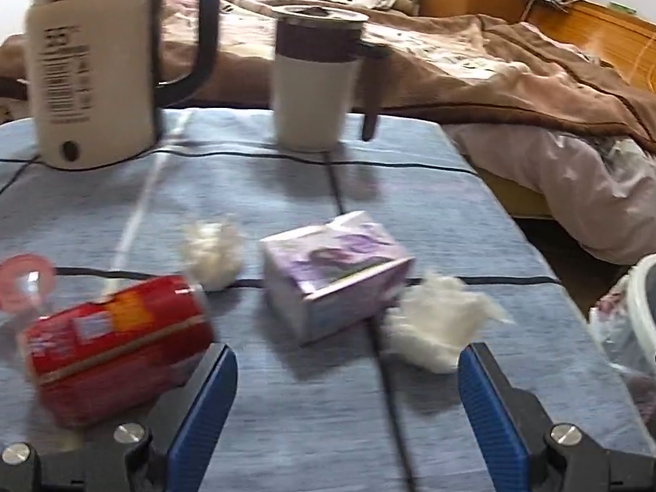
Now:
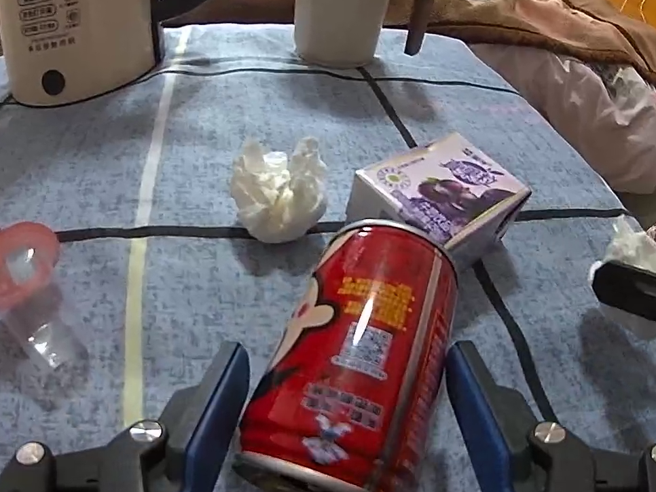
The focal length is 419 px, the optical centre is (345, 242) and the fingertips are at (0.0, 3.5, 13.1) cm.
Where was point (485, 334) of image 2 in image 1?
[353, 374]
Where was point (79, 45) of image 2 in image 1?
[91, 123]
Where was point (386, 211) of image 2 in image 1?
[275, 271]
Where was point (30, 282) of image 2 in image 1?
[32, 297]
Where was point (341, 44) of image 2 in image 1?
[307, 132]
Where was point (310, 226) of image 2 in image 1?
[231, 281]
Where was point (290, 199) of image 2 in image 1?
[215, 259]
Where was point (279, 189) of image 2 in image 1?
[208, 251]
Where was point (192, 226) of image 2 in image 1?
[150, 274]
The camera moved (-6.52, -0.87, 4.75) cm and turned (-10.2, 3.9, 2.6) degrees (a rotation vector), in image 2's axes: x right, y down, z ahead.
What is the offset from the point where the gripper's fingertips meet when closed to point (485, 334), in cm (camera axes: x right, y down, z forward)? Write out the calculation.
In image 1: (353, 374)
Lens distortion: small
With the camera's turn undone = (353, 374) rotated by (10.2, -3.9, -2.6) degrees = (329, 296)
Parallax in x = 329 - 485 = -156 px
Pixels from centre = 329 - 345 = -16 px
Depth = (focal length * move right - pixels from centre * move ahead) / parallax = (419 * (-6.52) - (-16) * 4.75) / (-156) = (-2731.88 - (-76)) / (-156) = -2655.88 / (-156) = 17.0 cm
Right of the camera ~ 6.0 cm
Down from the camera ~ 4.0 cm
Offset = (right, down, depth) - fingertips = (6.0, 4.0, 17.0) - (0.0, 3.5, 13.1) = (6.0, 0.5, 3.9) cm
Is that point where the fingertips would close? no
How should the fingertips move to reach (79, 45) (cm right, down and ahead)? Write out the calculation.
In image 1: (91, 123)
Lens distortion: significant, but it mostly cancels in the depth
With the camera's turn undone = (91, 123) rotated by (10.2, -3.9, -2.6) degrees = (23, 43)
Parallax in x = 23 - 79 = -56 px
Pixels from centre = 23 - 345 = -322 px
Depth = (focal length * move right - pixels from centre * move ahead) / parallax = (419 * (-6.52) - (-322) * 4.75) / (-56) = (-2731.88 - (-1529.5)) / (-56) = -1202.38 / (-56) = 21.5 cm
Right of the camera ~ -17.8 cm
Down from the camera ~ -13.2 cm
Offset = (right, down, depth) - fingertips = (-17.8, -13.2, 21.5) - (0.0, 3.5, 13.1) = (-17.8, -16.7, 8.4) cm
Is that point where the fingertips would close? no
